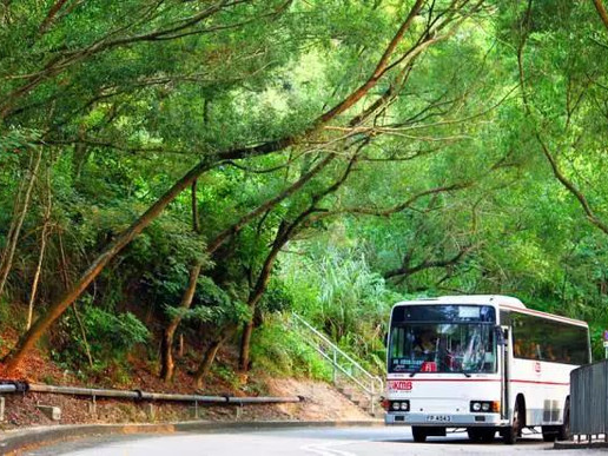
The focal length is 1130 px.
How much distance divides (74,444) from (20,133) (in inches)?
238

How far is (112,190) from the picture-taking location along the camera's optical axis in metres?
26.1

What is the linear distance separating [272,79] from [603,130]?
795 cm

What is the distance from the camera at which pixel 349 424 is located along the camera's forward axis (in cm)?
3417

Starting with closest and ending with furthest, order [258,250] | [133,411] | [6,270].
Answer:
[6,270], [133,411], [258,250]

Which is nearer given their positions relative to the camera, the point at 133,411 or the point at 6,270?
the point at 6,270

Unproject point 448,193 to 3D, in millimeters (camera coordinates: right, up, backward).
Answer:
(4121, 976, -32154)

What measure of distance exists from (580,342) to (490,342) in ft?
23.8

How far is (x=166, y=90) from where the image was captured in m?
19.6

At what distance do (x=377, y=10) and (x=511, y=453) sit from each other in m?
9.58

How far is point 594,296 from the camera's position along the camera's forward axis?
44315 mm

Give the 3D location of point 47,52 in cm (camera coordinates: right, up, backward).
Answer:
(-375, 257, -1656)

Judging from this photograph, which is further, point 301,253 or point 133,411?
point 301,253

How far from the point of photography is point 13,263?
23981 millimetres

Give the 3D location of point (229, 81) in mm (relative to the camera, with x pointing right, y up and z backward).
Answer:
(-1357, 2650, -20494)

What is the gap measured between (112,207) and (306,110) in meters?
4.99

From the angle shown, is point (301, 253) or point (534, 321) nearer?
point (534, 321)

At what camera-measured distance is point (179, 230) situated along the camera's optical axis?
2496cm

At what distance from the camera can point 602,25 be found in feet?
64.8

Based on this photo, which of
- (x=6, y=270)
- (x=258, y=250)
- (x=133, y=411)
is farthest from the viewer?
(x=258, y=250)

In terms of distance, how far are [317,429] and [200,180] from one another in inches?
297

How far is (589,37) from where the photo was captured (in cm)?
1975

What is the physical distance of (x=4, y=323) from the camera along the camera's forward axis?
24314 mm
